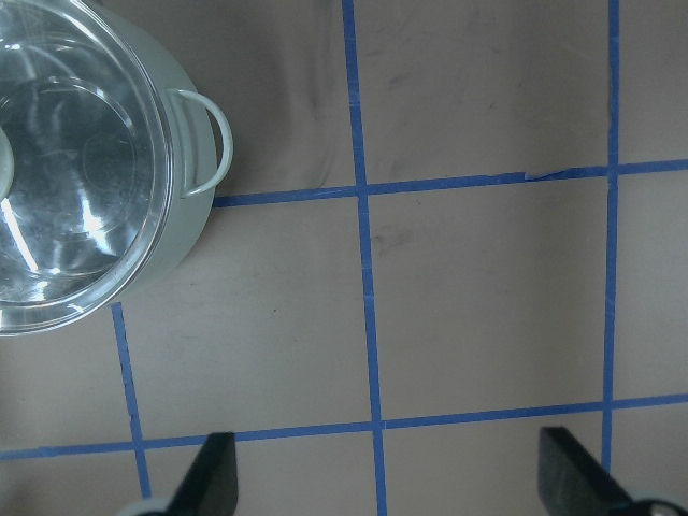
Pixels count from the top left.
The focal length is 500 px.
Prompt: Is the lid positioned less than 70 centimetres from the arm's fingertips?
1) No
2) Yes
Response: 2) Yes

